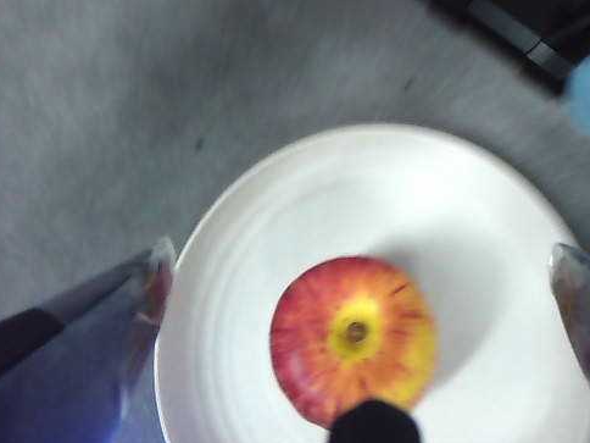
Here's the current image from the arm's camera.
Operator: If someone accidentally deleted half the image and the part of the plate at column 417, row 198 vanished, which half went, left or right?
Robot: right
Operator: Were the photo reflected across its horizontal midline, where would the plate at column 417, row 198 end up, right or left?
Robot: right
